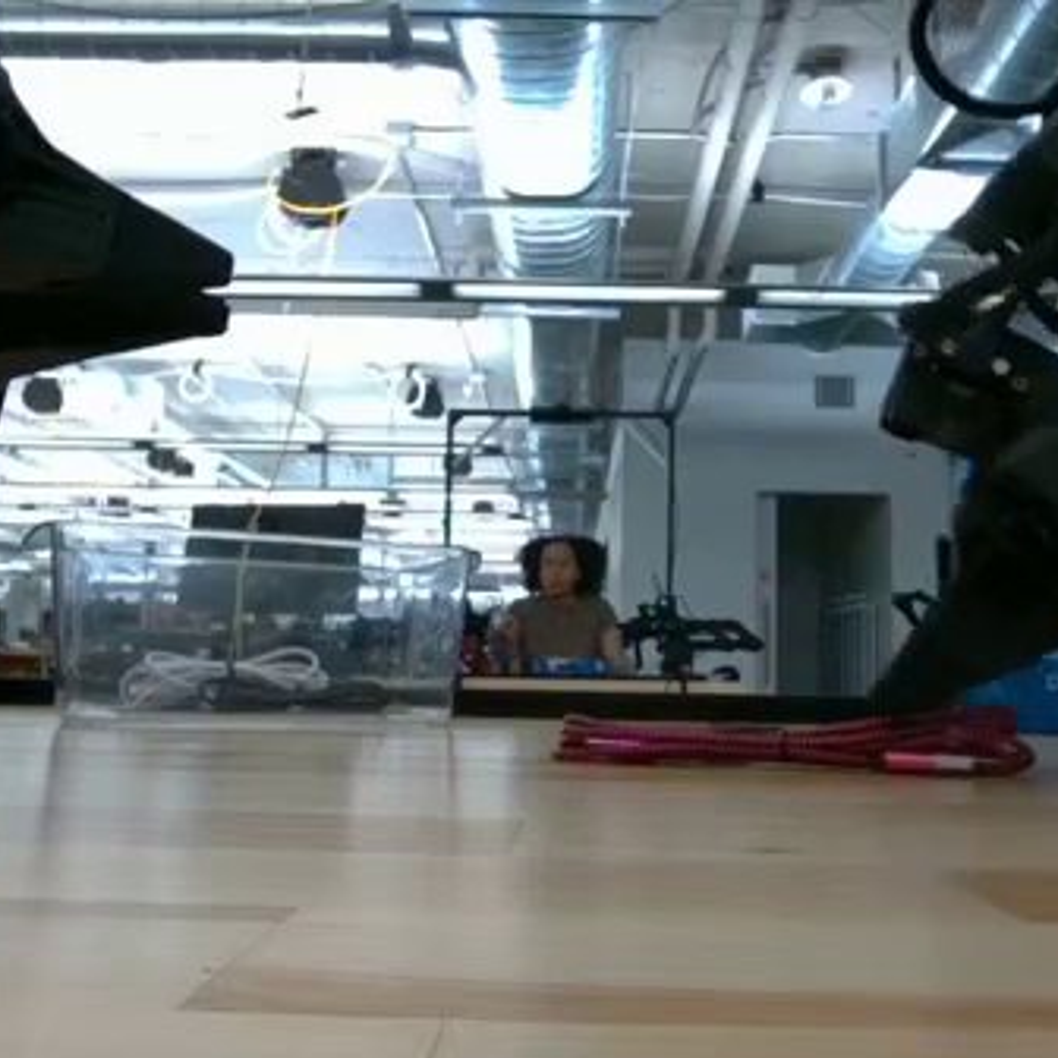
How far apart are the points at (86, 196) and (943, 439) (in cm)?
30.2
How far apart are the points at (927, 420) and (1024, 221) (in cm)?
7.3
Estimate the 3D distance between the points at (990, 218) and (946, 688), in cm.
16.7
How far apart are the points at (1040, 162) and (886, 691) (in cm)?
18.2
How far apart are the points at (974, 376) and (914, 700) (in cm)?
11.0
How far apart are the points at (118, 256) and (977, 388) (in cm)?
27.0
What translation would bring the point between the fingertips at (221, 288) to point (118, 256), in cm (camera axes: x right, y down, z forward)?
-1.9, 0.0, -3.3
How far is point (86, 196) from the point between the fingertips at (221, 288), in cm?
4.7
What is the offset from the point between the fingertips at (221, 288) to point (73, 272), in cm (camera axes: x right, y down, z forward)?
-2.8, 0.7, -4.0
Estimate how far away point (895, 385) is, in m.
0.367
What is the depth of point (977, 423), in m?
0.355
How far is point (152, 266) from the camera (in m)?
0.303
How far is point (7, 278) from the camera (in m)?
0.285
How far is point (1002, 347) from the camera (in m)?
0.338
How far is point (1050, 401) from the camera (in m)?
0.349
